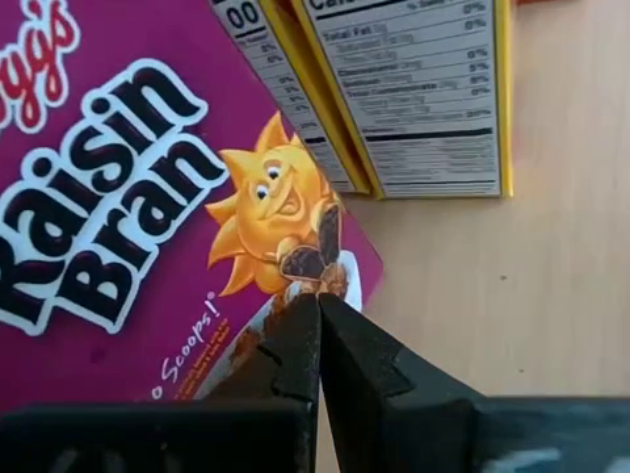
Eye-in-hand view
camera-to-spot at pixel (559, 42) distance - 0.161 m
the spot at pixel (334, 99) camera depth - 0.116 m
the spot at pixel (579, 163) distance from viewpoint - 0.135 m
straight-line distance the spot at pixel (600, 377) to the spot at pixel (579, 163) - 0.064 m
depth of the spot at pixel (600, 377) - 0.107 m
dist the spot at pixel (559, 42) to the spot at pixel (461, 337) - 0.116 m
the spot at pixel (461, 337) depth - 0.123 m
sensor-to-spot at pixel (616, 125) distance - 0.137 m
